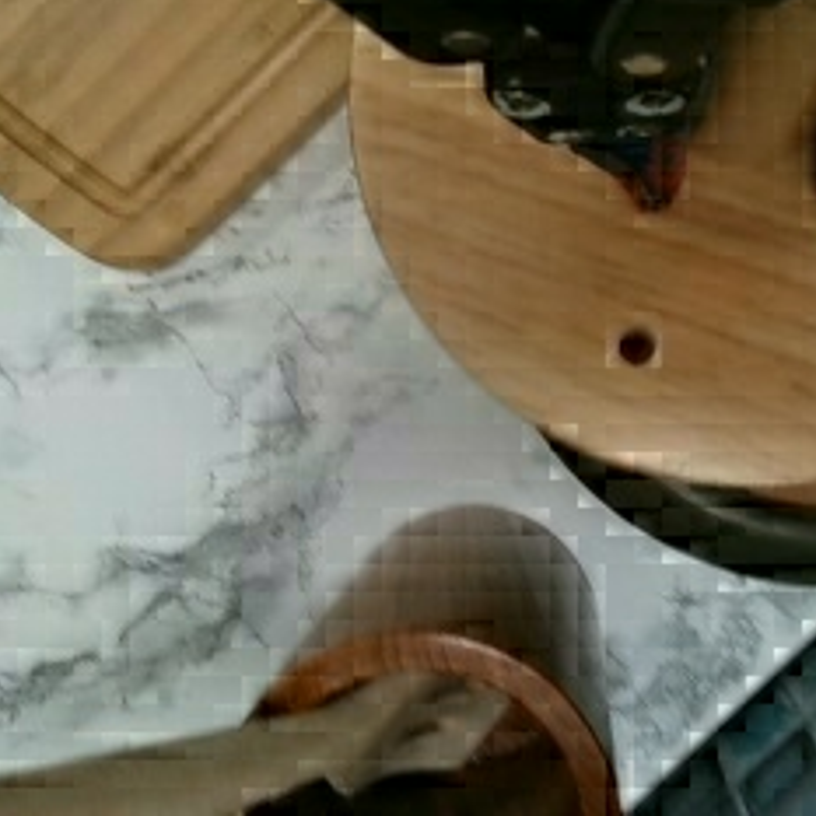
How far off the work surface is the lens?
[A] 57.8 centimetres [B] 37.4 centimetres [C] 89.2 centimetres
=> [B] 37.4 centimetres
